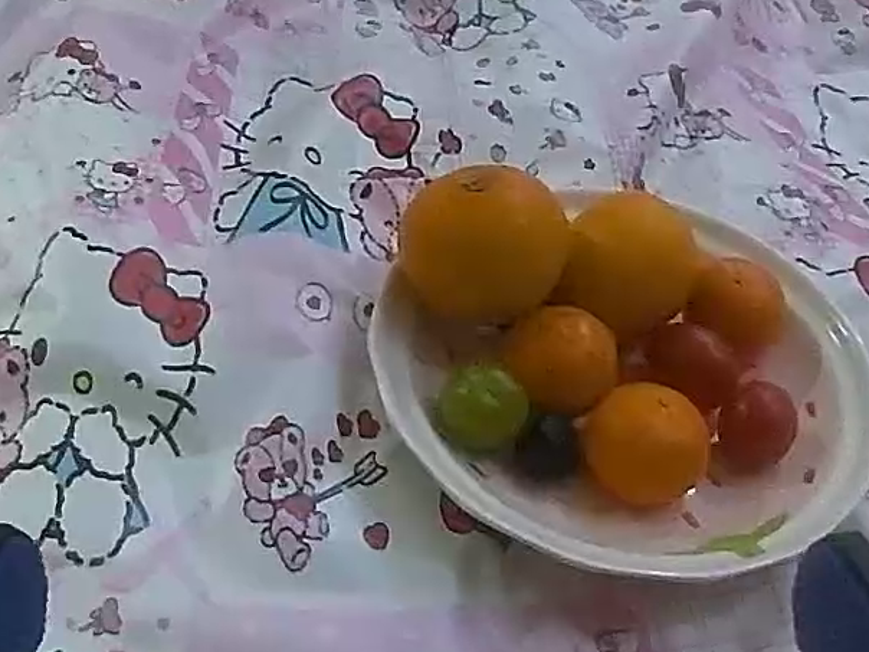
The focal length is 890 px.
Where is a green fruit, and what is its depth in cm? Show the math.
Pixel: (479, 413)
Opposite edges: (448, 382), (517, 437)
Span in pixels = √((517 - 448)² + (437 - 382)²) = 88 px
Physical span ≈ 3.0 cm
Depth = focal length × physical span / span in pixels = 890 × 3.0 / 88 = 30.3 cm
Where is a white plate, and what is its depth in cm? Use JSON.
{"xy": [751, 524], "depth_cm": 28.3}
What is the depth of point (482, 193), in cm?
30.8
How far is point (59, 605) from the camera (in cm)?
23.4
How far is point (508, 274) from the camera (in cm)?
30.7
